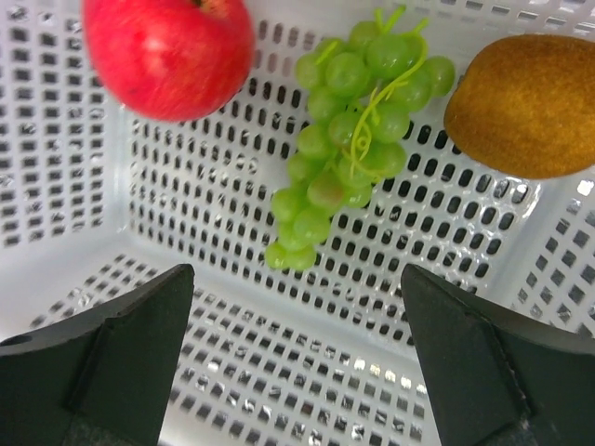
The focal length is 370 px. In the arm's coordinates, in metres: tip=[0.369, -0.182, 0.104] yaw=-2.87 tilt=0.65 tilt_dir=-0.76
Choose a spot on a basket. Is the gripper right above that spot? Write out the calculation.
Basket: pixel (114, 195)
Spot straight below the gripper: (328, 239)
Gap right in the image ≈ -0.178 m
Gap up in the image ≈ 0.004 m
Image right, in the arm's axes = (cos(yaw), sin(yaw)) = (cos(-2.87), sin(-2.87)) = (-0.963, -0.268)
Image up, in the arm's axes = (-sin(yaw), cos(yaw)) = (0.268, -0.963)
Move = gap right · image right + gap up · image up = -0.178 · (-0.963, -0.268) + 0.004 · (0.268, -0.963) = (0.172, 0.044) m
Target = tip + move = (0.369, -0.182) + (0.172, 0.044) = (0.541, -0.138) m
Length of the move = √(0.172² + 0.044²) = 0.178 m
Lined up (within 0.02 m)? 0.178 ≥ 0.02, so no
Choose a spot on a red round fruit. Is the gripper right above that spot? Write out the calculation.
Red round fruit: pixel (172, 58)
Spot straight below the gripper: (328, 239)
Gap right in the image ≈ -0.062 m
Gap up in the image ≈ 0.087 m
Image right, in the arm's axes = (cos(yaw), sin(yaw)) = (cos(-2.87), sin(-2.87)) = (-0.963, -0.268)
Image up, in the arm's axes = (-sin(yaw), cos(yaw)) = (0.268, -0.963)
Move = gap right · image right + gap up · image up = -0.062 · (-0.963, -0.268) + 0.087 · (0.268, -0.963) = (0.083, -0.067) m
Target = tip + move = (0.369, -0.182) + (0.083, -0.067) = (0.452, -0.249) m
Length of the move = √(0.083² + (-0.067)²) = 0.107 m
Lined up (within 0.02 m)? 0.107 ≥ 0.02, so no
